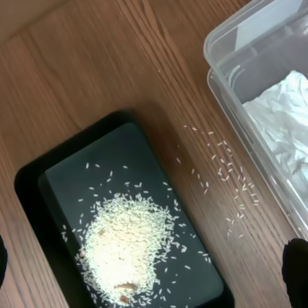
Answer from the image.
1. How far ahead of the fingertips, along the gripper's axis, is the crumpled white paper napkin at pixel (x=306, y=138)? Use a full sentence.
Along where the gripper points, the separation between its tips and the crumpled white paper napkin at pixel (x=306, y=138) is 0.196 metres.
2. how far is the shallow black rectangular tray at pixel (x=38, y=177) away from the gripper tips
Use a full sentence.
Right now, the shallow black rectangular tray at pixel (x=38, y=177) is 0.351 metres from the gripper tips.
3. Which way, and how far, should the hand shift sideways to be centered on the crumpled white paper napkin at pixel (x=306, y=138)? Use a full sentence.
Compared with the fingertips, the crumpled white paper napkin at pixel (x=306, y=138) sits off to the side by 0.162 metres right.
